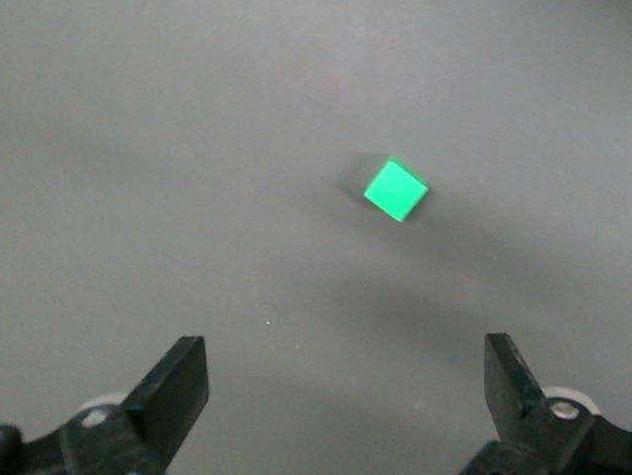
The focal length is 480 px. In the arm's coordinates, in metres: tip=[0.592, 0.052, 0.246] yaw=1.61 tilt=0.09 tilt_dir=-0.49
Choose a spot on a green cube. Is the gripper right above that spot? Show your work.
Green cube: at (396, 189)
Spot straight below the gripper: (378, 209)
Error right in the image ≈ 0.016 m
Error up in the image ≈ 0.021 m
Image right, in the arm's axes = (cos(yaw), sin(yaw)) = (cos(1.61), sin(1.61)) = (-0.039, 0.999)
Image up, in the arm's axes = (-sin(yaw), cos(yaw)) = (-0.999, -0.039)
Move = error right × image right + error up × image up = 0.016 × (-0.039, 0.999) + 0.021 × (-0.999, -0.039) = (-0.022, 0.015) m
New position = tip + move = (0.592, 0.052) + (-0.022, 0.015) = (0.570, 0.067) m
Length of the move = √((-0.022)² + 0.015²) = 0.027 m
Lined up (within 0.02 m)? 0.027 ≥ 0.02, so no
